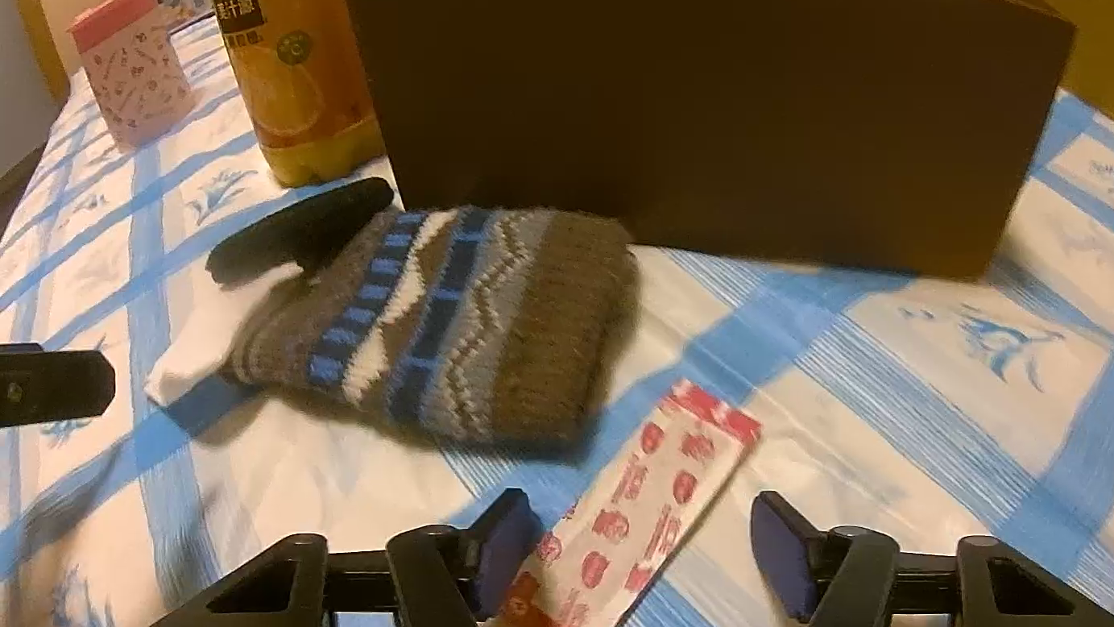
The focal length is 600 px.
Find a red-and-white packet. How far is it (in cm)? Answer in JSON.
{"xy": [643, 519], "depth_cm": 16.0}
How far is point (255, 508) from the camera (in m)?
0.162
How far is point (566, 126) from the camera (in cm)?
19.3
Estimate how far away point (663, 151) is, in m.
0.196
